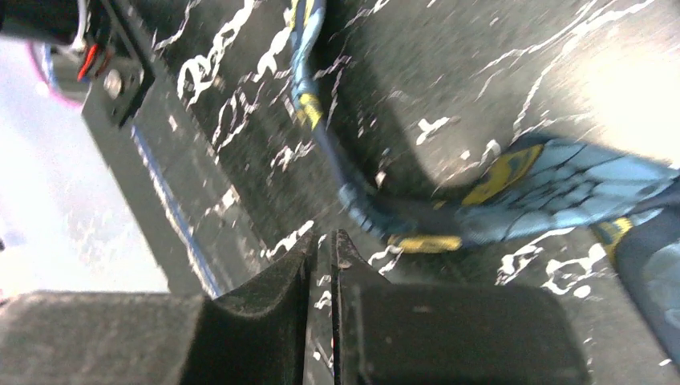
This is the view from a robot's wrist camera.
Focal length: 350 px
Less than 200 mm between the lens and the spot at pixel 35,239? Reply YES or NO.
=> NO
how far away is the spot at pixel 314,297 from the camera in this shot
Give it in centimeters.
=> I'd estimate 21 cm.
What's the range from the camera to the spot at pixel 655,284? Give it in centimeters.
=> I'd estimate 13 cm.
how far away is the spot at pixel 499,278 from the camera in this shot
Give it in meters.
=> About 0.15 m from the camera.
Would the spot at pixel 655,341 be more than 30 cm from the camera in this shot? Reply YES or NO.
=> NO
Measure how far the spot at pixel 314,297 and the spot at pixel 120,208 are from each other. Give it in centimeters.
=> I'd say 22 cm.
